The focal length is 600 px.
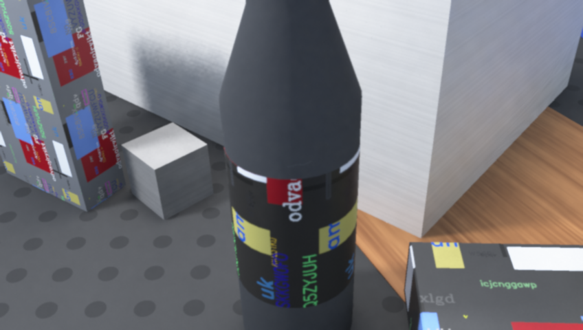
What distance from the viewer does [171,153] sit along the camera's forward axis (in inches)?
15.41

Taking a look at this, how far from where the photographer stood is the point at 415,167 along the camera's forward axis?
0.353 meters

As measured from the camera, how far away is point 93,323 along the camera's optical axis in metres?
0.329

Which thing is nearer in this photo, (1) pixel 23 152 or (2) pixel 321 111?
(2) pixel 321 111

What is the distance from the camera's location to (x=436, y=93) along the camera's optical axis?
1.049 ft

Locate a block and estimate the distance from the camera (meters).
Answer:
[168,170], 0.385 meters

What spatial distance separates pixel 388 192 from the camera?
0.377 meters

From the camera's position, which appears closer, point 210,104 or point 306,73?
point 306,73

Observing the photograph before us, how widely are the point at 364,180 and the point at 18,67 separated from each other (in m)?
0.226

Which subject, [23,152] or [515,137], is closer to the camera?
[23,152]

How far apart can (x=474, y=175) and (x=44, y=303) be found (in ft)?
0.945

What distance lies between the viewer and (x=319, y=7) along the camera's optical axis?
21.9 centimetres

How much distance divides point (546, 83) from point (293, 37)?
0.335 m

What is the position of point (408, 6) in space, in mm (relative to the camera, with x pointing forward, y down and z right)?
(306, -81, 60)

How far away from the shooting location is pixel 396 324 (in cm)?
32.3

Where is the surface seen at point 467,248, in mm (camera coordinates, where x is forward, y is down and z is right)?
(313, 44, 92)

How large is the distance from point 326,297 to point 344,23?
154 millimetres

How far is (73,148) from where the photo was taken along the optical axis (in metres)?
0.382
